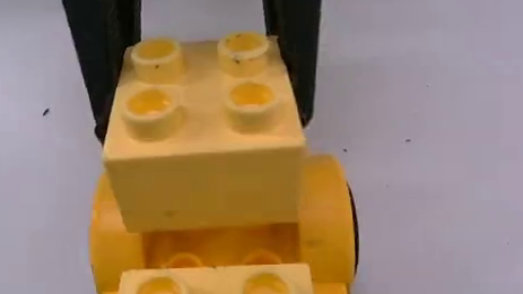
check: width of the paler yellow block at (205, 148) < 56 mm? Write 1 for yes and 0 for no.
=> 1
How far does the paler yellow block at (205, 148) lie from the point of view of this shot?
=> 7.5 cm.
